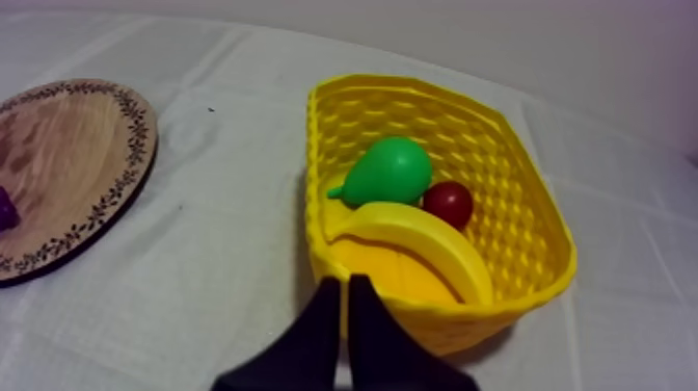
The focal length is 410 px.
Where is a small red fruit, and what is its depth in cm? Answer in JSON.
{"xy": [449, 201], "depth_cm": 34.1}
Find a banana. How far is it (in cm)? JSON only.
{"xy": [436, 244], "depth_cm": 31.6}
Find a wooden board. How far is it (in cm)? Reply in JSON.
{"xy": [66, 172], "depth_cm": 31.8}
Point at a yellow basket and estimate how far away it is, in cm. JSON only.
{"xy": [529, 224], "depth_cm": 29.4}
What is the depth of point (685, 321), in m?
0.343
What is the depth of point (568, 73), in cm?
58.9
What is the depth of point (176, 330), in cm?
24.8
